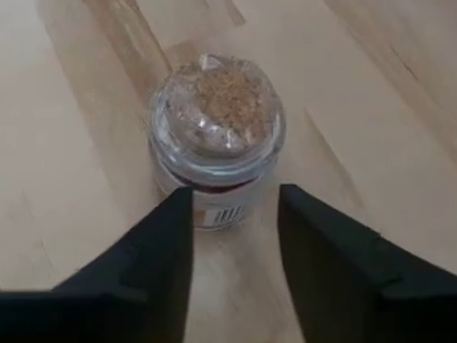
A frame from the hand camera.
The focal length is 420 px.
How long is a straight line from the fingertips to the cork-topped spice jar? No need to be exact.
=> 1 in
